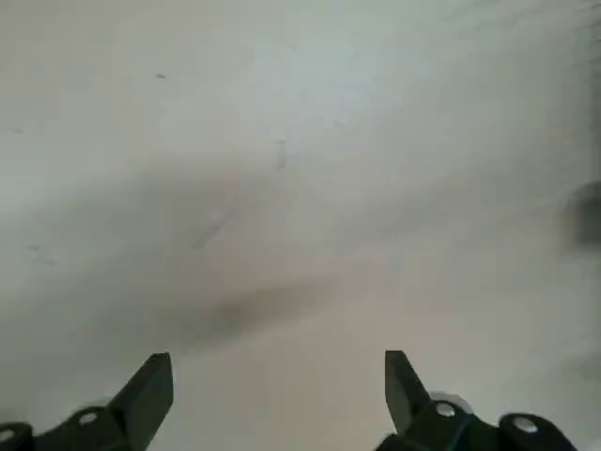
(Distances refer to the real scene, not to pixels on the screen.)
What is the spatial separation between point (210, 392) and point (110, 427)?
0.236 metres

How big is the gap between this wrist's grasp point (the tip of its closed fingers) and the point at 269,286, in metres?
0.137

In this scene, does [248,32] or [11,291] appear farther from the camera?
[11,291]

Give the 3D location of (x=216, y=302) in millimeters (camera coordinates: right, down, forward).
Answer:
(-68, 60, 290)

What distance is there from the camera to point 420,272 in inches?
11.99

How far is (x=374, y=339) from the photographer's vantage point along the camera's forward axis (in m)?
0.315

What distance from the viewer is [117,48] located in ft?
0.778

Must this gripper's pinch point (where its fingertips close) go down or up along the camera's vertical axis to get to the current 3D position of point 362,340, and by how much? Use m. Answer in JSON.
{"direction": "down", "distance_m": 0.044}

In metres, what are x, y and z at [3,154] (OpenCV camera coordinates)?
(-0.203, -0.049, 0.245)

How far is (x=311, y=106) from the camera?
261mm

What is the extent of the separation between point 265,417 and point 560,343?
28.3 centimetres

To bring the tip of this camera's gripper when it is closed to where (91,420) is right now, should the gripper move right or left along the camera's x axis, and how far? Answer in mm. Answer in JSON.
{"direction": "left", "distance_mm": 47}

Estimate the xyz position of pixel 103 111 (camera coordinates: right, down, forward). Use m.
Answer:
(-0.135, -0.079, 0.246)

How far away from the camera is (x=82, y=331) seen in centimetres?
28.2

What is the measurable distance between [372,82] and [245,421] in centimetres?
30.0

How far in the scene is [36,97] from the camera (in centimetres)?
23.9

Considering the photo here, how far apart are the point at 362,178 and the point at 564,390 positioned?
0.984 feet

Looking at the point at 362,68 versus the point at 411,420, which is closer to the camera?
the point at 411,420

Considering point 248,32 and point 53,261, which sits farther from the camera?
point 53,261

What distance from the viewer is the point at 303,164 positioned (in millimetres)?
271

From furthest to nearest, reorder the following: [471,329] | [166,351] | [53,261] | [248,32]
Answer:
[471,329] > [166,351] > [53,261] > [248,32]

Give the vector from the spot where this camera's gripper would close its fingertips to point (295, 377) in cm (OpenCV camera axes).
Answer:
(0.3, 7.6, 15.9)

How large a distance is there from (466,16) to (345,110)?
10.9 cm

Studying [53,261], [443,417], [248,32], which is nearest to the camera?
[443,417]

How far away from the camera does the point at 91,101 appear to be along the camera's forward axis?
243 millimetres

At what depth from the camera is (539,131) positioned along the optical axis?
0.940ft
